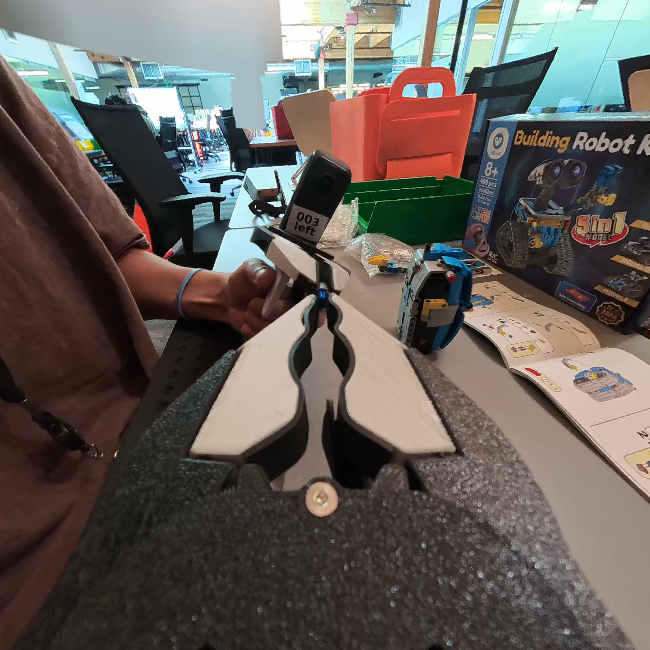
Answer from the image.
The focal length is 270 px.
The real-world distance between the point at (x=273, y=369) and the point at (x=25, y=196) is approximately 30.8 cm.
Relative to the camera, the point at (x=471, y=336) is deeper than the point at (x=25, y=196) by 12.4 cm.
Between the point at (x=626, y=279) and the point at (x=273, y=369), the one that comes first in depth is the point at (x=273, y=369).
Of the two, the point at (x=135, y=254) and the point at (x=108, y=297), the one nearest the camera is the point at (x=108, y=297).
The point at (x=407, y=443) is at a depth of 6.5 cm.
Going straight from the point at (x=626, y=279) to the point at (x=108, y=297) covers 59.7 cm.
